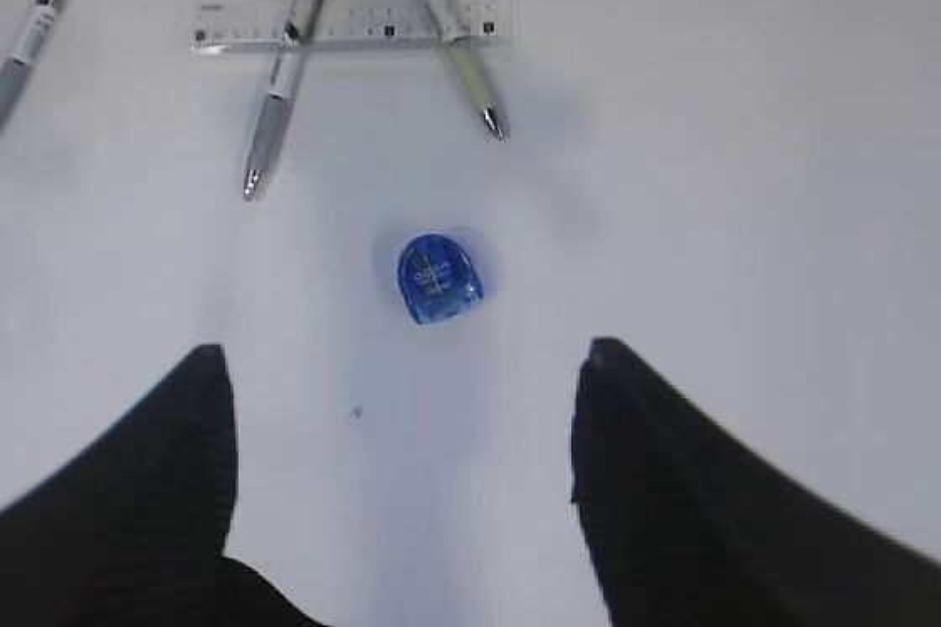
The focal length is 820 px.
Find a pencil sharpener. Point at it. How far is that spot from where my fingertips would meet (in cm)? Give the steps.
Where the fingertips would meet: pixel (397, 364), depth ~ 12.1 cm
Pencil sharpener: pixel (439, 278), depth ~ 38.5 cm
Ahead = object depth - fingertip depth = 38.5 - 12.1 = 26.4 cm
Right of the fingertips ~ 1.7 cm
Down from the fingertips ~ 1.5 cm
Distance = sqrt(ahead**2 + right**2 + down**2) = sqrt(26.4**2 + 1.7**2 + 1.5**2) = 26.5 cm
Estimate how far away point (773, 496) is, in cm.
7.8
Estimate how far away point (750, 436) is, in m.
0.37
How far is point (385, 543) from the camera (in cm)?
38.9
